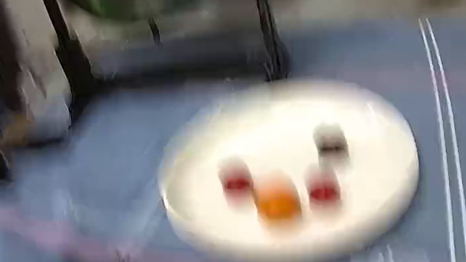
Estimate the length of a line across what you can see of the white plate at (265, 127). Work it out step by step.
Real size ≈ 25.4 cm
Opposite edges: (164, 205), (415, 142)
Size in the image = √((415 - 164)² + (205 - 142)²) = 259 px
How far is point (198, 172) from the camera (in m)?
0.46
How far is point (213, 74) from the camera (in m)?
0.60
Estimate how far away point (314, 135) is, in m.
0.46
